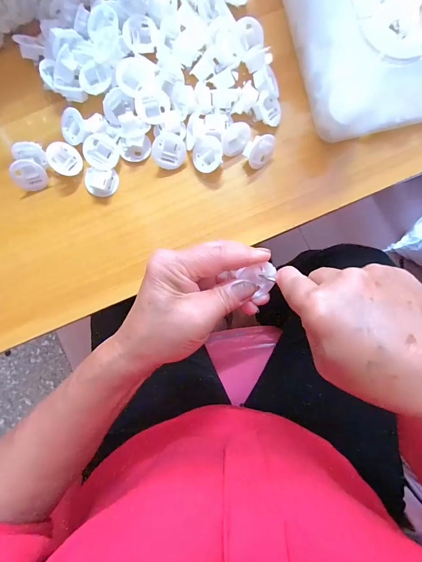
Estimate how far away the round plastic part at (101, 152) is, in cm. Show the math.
Edge pixels: (101, 133), (101, 170)
True size: about 3.7 cm
Size in pixels = 170 - 133 = 37 px
Focal length: about 300 px
Depth = focal length * true size / size in pixels = 300 * 3.7 / 37 = 30.0 cm
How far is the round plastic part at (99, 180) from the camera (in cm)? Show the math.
Edge pixels: (84, 182), (119, 182)
True size: about 3.5 cm
Size in pixels = 119 - 84 = 35 px
Depth = focal length * true size / size in pixels = 300 * 3.5 / 35 = 30.0 cm
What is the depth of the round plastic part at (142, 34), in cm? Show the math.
Edge pixels: (140, 14), (140, 54)
True size: about 3.8 cm
Size in pixels = 54 - 14 = 40 px
Depth = focal length * true size / size in pixels = 300 * 3.8 / 40 = 28.5 cm
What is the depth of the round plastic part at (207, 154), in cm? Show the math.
Edge pixels: (208, 135), (207, 173)
True size: about 3.8 cm
Size in pixels = sqrt((208 - 207)^2 + (173 - 135)^2) = 38 px
Depth = focal length * true size / size in pixels = 300 * 3.8 / 38 = 30.0 cm
